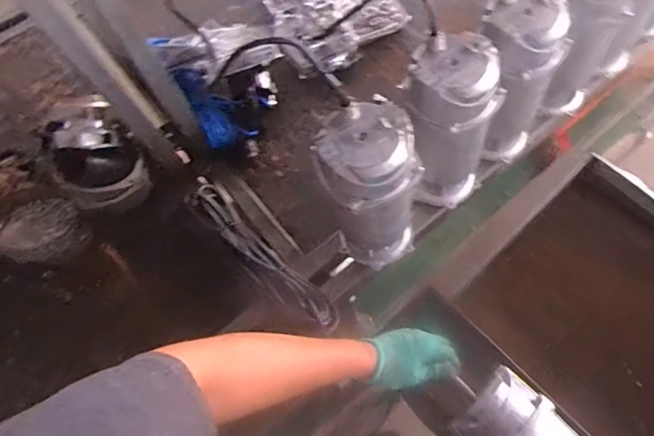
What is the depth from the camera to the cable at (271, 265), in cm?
78.3
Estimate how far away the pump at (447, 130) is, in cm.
74.2
